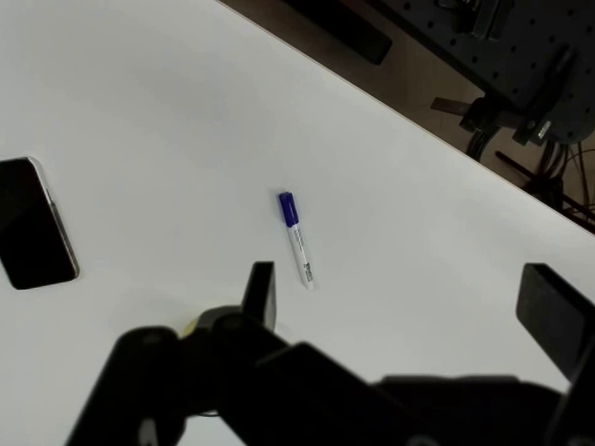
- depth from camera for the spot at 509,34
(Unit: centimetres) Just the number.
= 45.8
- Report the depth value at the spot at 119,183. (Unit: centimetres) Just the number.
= 51.1
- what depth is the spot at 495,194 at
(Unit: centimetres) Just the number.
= 58.5
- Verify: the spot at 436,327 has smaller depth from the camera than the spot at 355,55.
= Yes.
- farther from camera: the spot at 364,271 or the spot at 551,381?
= spot at 551,381
